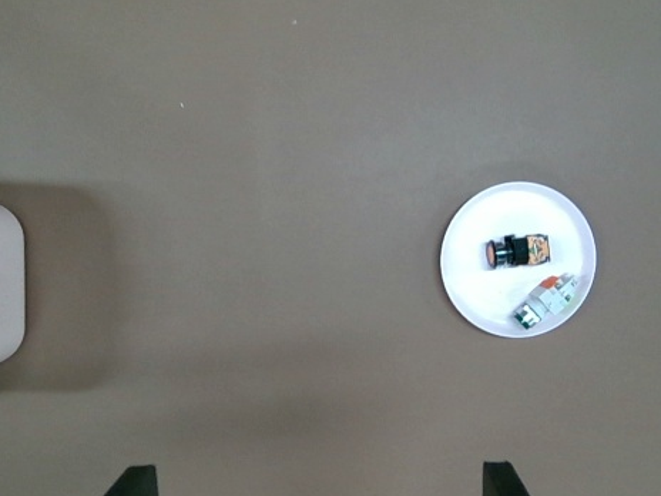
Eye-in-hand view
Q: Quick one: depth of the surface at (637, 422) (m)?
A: 0.658 m
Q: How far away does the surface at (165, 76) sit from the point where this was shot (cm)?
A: 68.1 cm
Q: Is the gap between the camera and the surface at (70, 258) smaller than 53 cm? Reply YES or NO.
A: NO
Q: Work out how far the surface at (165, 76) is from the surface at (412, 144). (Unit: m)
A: 0.308 m
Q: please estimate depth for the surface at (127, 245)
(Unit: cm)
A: 68.9 cm
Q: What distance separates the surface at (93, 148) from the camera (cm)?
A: 68.9 cm
